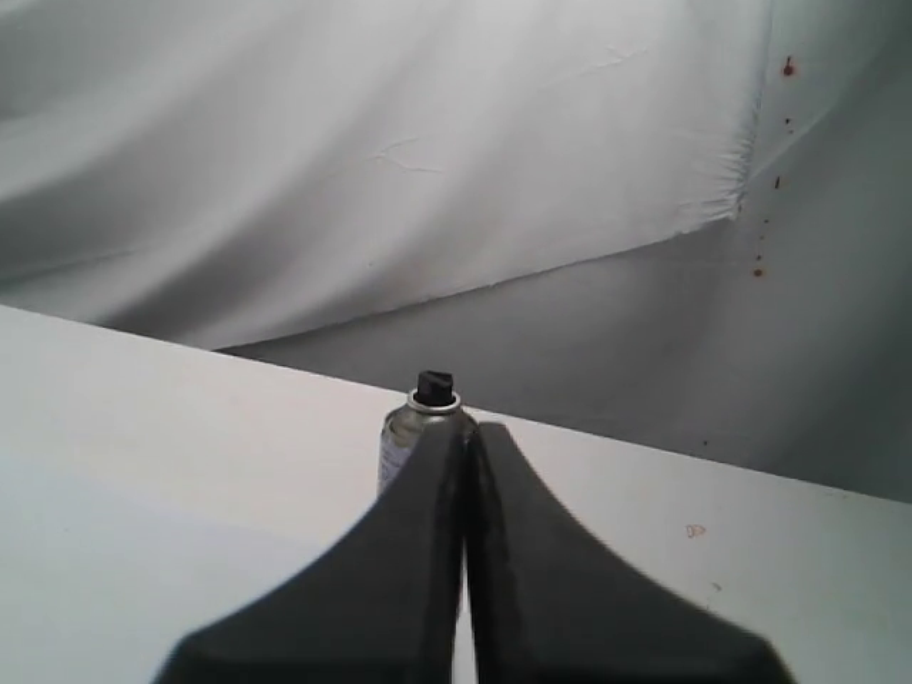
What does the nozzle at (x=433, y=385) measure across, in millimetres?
Roughly 22 mm.
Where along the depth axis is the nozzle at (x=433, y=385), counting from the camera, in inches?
Roughly 16.2 in.
